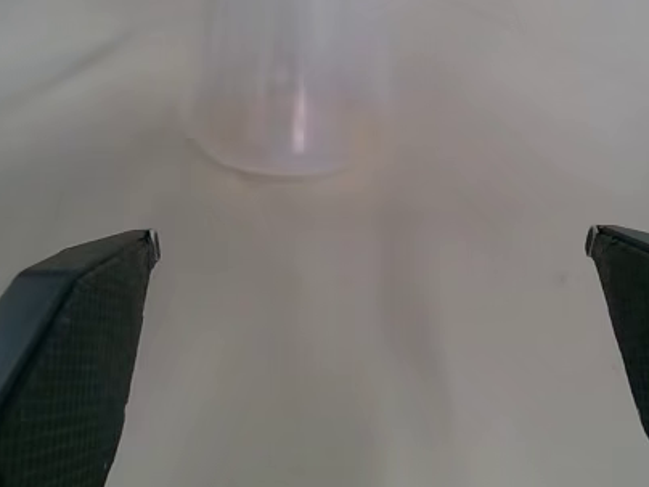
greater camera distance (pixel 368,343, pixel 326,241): pixel 326,241
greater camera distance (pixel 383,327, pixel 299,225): pixel 299,225
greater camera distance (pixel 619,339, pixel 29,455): pixel 619,339
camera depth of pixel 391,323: 210 millimeters
